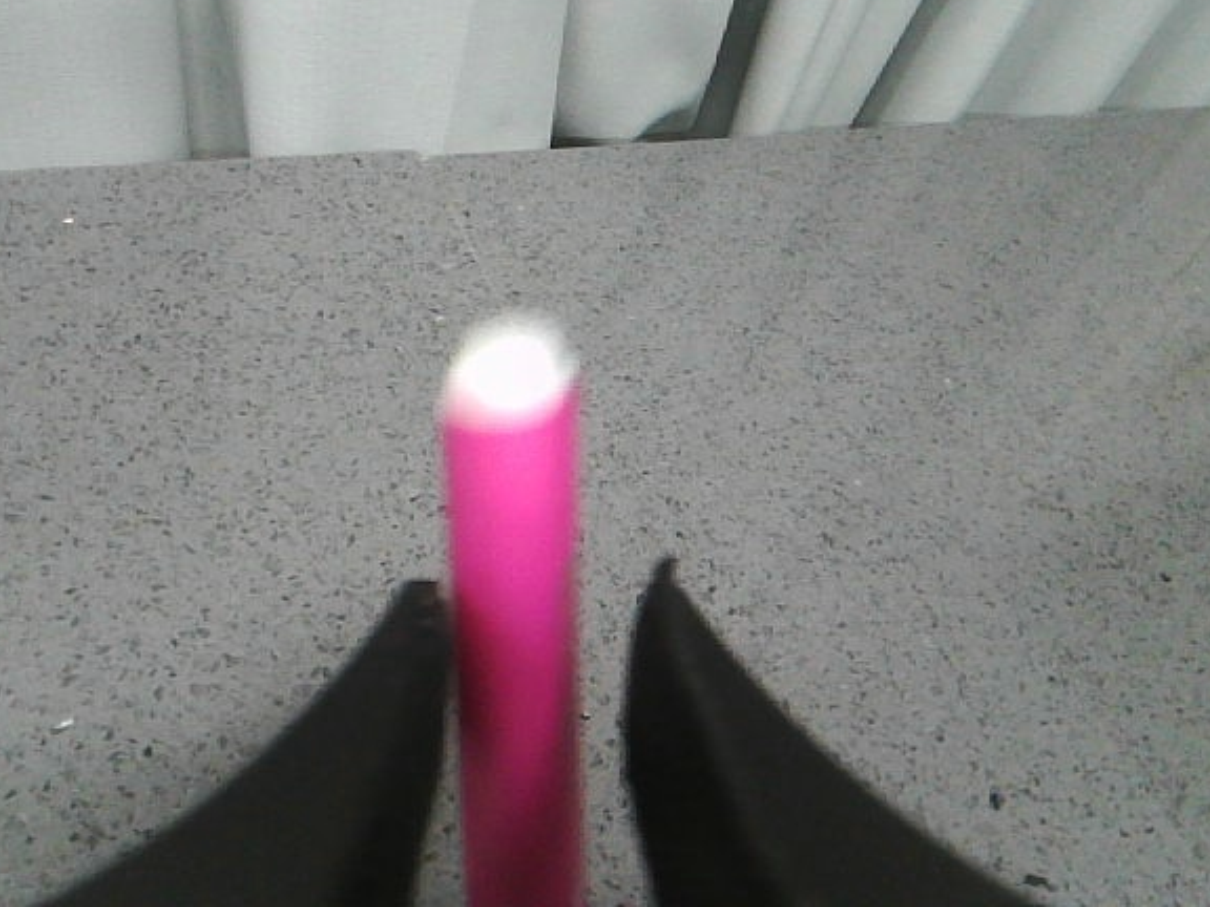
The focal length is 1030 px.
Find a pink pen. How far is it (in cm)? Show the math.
Position in the image: (511, 391)
Edge pixels: (454, 613), (574, 612)
Size in pixels = √((574 − 454)² + (613 − 612)²) = 120 px
Physical size ≈ 1.2 cm
Depth = focal length × physical size ÷ size in pixels = 1030 × 1.2 ÷ 120 = 10.3 cm
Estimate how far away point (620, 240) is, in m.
0.405
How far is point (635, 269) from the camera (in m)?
0.395
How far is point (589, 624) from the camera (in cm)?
28.3
